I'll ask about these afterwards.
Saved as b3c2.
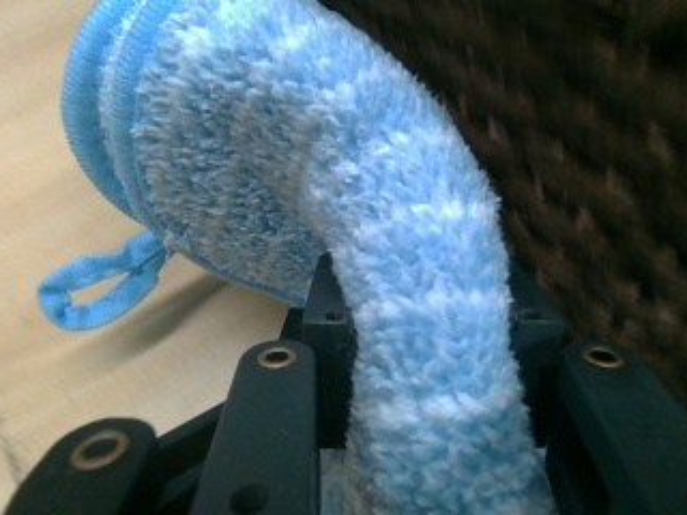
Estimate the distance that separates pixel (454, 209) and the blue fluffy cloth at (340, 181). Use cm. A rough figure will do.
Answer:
approx. 2 cm
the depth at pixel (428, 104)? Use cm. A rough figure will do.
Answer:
approx. 8 cm
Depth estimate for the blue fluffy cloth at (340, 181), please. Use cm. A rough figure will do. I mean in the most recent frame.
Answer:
approx. 8 cm
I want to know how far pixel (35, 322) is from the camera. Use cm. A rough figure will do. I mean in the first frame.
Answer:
approx. 16 cm
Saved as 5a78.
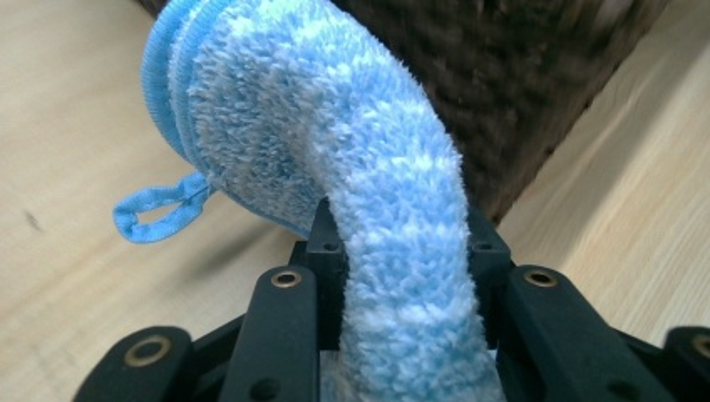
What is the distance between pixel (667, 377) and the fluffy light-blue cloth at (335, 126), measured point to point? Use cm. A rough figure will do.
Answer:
approx. 7 cm
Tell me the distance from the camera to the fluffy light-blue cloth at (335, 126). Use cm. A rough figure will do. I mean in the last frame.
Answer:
approx. 8 cm
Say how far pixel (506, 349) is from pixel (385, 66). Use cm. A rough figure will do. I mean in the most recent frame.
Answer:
approx. 6 cm
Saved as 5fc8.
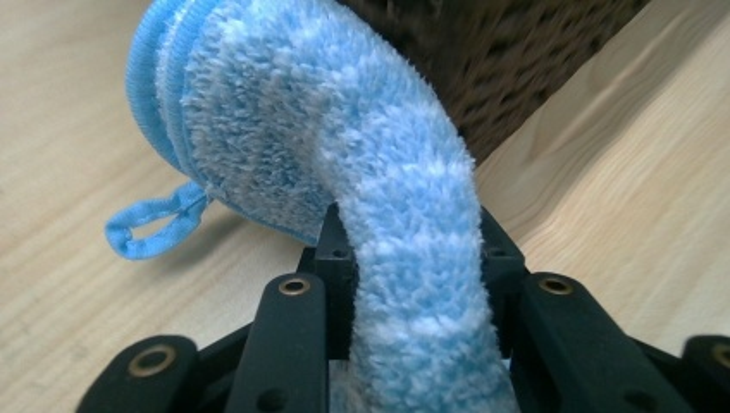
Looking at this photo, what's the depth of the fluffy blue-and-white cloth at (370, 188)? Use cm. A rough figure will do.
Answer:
approx. 7 cm
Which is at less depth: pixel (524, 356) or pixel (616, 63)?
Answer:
pixel (524, 356)
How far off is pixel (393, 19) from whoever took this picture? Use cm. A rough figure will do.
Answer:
approx. 7 cm
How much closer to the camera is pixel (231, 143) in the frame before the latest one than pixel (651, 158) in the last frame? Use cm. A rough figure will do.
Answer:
7 cm
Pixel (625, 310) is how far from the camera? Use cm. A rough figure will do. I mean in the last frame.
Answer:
approx. 14 cm
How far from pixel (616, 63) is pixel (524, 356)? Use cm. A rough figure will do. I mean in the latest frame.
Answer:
approx. 19 cm
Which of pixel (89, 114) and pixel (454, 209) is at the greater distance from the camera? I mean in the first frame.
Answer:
pixel (89, 114)
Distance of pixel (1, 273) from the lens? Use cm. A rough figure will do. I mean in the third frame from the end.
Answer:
approx. 17 cm
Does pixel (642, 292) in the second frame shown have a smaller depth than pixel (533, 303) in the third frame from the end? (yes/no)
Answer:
no
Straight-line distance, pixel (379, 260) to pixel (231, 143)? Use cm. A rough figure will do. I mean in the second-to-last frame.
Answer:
approx. 5 cm
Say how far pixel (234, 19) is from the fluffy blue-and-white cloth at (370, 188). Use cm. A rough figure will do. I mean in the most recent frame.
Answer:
approx. 5 cm
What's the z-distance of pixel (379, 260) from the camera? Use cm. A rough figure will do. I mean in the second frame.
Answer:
approx. 7 cm
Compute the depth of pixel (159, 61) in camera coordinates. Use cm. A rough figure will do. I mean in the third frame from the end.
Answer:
approx. 9 cm
